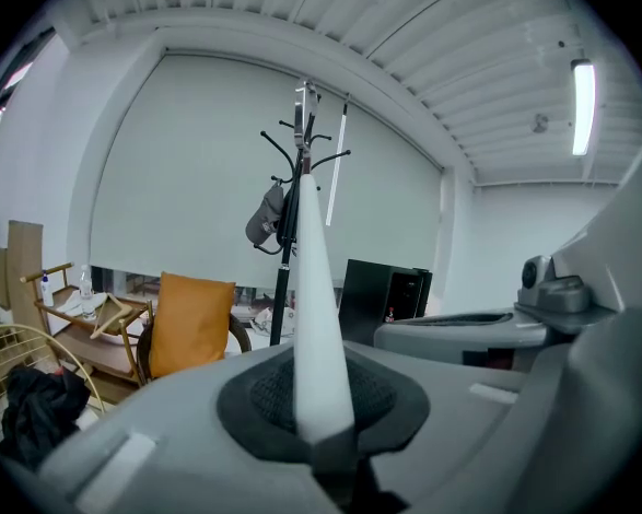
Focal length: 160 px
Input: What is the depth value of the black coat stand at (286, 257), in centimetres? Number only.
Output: 68.8
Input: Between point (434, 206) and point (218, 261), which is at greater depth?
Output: point (434, 206)
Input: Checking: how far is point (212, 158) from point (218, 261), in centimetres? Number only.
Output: 68.2
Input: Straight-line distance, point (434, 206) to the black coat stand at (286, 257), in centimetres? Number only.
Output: 230.4
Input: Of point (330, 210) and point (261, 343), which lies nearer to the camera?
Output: point (261, 343)
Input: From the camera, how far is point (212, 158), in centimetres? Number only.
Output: 86.6
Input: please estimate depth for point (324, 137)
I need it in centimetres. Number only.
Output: 77.7
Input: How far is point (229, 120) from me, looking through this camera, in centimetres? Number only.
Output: 87.5
